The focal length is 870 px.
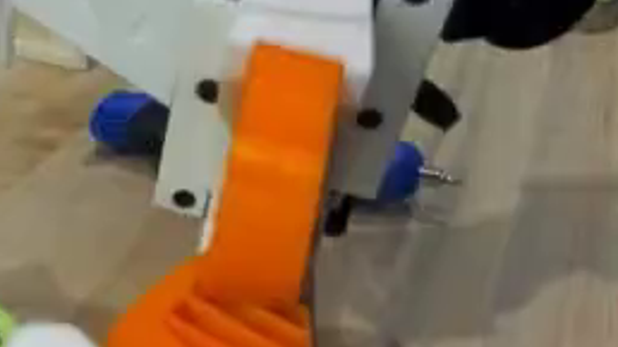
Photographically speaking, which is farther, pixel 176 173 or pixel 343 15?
pixel 176 173

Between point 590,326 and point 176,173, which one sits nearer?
point 176,173

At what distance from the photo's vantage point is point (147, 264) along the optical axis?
45.9 centimetres

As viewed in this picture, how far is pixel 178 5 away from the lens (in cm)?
26.7

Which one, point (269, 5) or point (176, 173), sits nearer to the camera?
point (269, 5)

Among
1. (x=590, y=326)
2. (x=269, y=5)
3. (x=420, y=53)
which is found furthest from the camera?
(x=590, y=326)

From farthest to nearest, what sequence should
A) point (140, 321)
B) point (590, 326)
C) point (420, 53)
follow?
point (590, 326) > point (420, 53) > point (140, 321)

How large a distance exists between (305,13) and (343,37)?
1.3 centimetres

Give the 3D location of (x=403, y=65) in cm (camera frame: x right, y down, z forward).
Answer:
(2.5, -2.9, 24.2)

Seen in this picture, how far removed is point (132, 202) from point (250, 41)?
0.338 metres

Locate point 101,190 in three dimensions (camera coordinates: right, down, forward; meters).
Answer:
(-0.125, 0.010, 0.517)

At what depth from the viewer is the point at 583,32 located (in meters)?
0.821

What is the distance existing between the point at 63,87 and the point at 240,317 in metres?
0.503

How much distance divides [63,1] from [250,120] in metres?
0.147

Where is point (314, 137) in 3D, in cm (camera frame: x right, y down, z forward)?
(0.1, -0.7, 17.5)

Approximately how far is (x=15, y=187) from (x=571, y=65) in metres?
0.470

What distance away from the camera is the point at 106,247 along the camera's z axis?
0.468 metres

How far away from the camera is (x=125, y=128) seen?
538mm

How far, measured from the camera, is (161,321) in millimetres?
160

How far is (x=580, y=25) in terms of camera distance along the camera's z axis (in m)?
0.815

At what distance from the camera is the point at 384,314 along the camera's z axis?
445mm

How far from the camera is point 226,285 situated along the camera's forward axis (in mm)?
168

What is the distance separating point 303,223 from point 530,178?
0.437 metres
